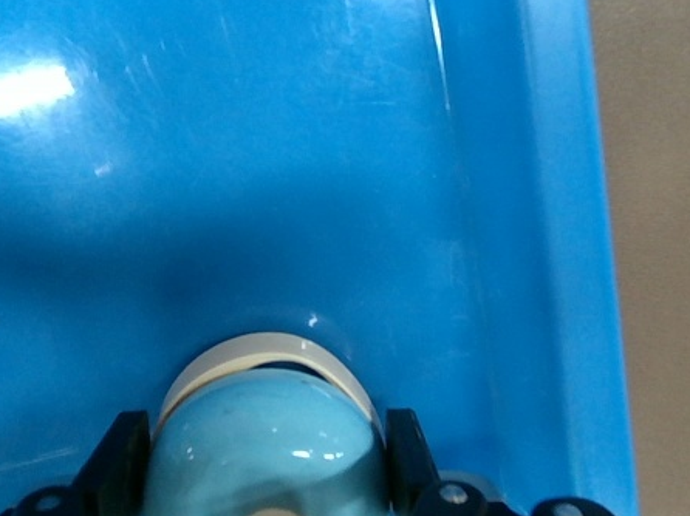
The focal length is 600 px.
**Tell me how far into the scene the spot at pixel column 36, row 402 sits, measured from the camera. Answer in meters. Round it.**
0.17 m

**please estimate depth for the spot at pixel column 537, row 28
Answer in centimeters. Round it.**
12 cm

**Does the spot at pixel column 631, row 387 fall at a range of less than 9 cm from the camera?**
no

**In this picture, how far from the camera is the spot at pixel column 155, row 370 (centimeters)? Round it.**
17 cm

